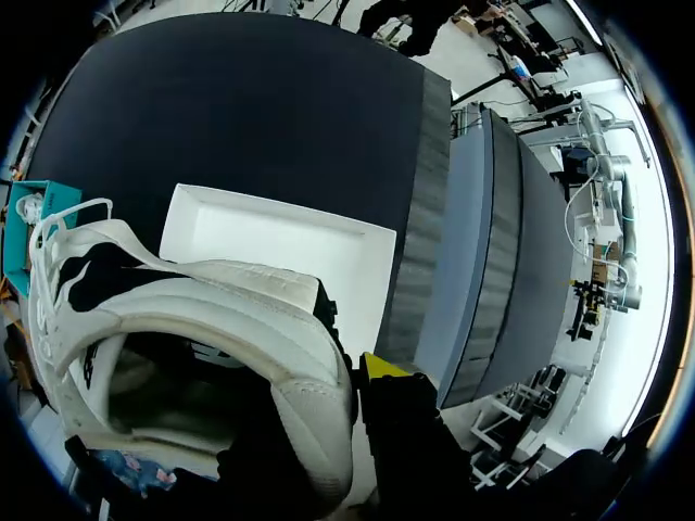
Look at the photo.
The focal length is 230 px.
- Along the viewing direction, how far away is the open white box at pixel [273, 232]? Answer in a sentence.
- The distance between the lens and the open white box at pixel [273, 232] is 454 mm.
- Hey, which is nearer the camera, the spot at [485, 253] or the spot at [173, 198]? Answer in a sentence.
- From the camera's viewpoint, the closer of the spot at [485, 253] and the spot at [173, 198] is the spot at [173, 198].
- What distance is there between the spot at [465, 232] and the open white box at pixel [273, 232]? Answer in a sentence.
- In the real scene, the spot at [465, 232] and the open white box at pixel [273, 232] are separated by 709 mm, point to point.
